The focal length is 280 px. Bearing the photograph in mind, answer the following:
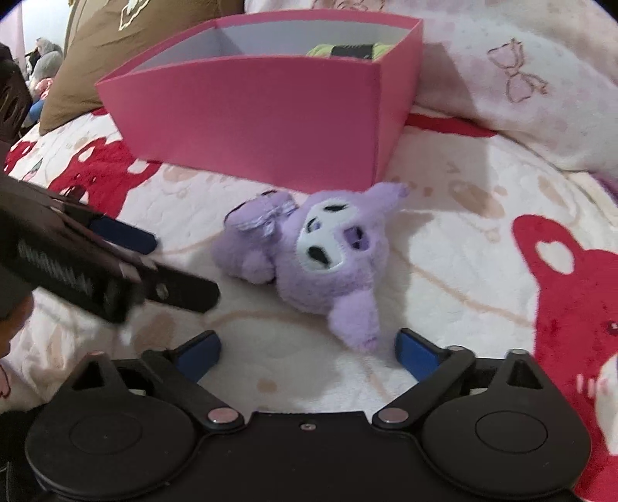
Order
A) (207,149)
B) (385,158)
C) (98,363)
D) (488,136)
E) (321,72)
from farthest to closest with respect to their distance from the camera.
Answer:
1. (488,136)
2. (207,149)
3. (385,158)
4. (321,72)
5. (98,363)

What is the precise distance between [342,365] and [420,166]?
0.171 m

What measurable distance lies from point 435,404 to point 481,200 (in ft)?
0.609

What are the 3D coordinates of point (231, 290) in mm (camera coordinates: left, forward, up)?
(46, 168, -13)

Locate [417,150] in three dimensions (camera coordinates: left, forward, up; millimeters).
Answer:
(-97, 226, 103)

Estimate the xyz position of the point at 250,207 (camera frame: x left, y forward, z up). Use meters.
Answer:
(0.034, 0.165, 0.036)

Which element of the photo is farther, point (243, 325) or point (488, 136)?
point (488, 136)

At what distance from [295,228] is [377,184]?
0.062m

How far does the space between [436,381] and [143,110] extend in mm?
280

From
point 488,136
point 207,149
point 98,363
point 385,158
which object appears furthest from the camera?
point 488,136

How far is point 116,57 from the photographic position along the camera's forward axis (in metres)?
0.346

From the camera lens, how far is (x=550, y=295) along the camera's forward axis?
137 millimetres

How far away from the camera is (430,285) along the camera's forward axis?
0.509 ft

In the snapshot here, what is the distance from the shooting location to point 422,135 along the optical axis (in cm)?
23.9

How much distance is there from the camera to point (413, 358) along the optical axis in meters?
0.108

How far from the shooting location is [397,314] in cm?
14.8

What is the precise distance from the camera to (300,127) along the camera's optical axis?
160 mm

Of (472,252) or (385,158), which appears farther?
(385,158)

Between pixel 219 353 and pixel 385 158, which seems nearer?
pixel 219 353

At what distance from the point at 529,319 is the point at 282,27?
1.259ft

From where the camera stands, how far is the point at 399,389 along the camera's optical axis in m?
0.125

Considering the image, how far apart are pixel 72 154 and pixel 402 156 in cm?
49.1

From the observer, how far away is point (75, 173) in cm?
28.3
